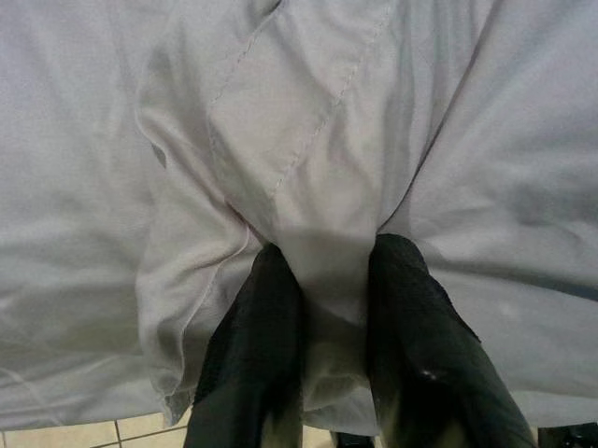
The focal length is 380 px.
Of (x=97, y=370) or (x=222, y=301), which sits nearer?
(x=222, y=301)

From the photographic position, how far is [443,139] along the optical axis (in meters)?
0.092

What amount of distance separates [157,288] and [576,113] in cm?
11.1

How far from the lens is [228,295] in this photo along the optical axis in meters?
0.096

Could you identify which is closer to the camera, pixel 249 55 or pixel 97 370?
pixel 249 55

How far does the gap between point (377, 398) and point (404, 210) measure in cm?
4.8

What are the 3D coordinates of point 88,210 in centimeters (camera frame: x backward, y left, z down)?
(-10.4, 6.0, -0.4)

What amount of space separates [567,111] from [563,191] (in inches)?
0.75

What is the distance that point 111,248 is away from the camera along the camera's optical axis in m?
0.110

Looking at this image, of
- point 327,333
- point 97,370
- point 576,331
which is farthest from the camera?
point 97,370

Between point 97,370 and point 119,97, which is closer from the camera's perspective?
point 119,97

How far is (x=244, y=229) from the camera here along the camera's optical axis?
0.300 ft

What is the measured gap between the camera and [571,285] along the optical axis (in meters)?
0.097

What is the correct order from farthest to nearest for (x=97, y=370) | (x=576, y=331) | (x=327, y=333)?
(x=97, y=370)
(x=576, y=331)
(x=327, y=333)

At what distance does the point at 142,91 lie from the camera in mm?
96

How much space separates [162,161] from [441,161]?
0.241ft

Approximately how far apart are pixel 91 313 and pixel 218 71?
0.080 meters

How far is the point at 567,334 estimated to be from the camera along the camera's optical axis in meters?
0.097

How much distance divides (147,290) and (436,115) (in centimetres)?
8.6

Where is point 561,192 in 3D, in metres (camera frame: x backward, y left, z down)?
(-0.092, -0.064, -0.008)

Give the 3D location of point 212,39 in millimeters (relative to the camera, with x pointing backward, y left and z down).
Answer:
(-85, 20, -42)

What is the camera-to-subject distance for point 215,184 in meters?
0.092

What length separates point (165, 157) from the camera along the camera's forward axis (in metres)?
0.097
